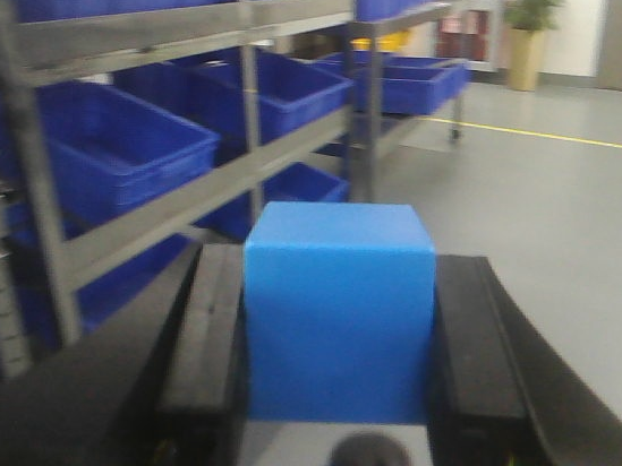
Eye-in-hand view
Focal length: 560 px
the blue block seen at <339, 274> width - 32 mm
